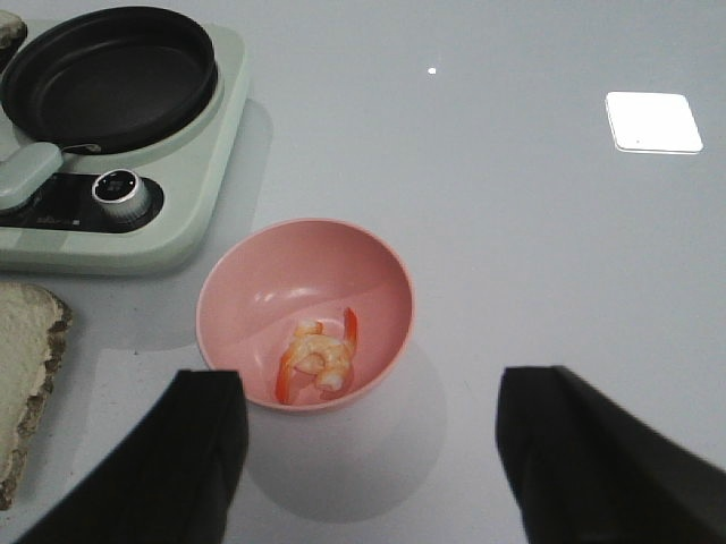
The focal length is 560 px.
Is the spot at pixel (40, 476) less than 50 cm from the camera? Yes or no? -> Yes
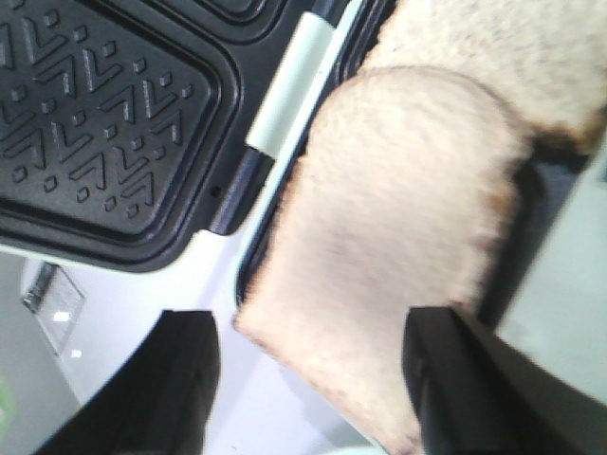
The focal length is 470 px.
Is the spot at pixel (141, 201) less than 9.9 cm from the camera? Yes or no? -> No
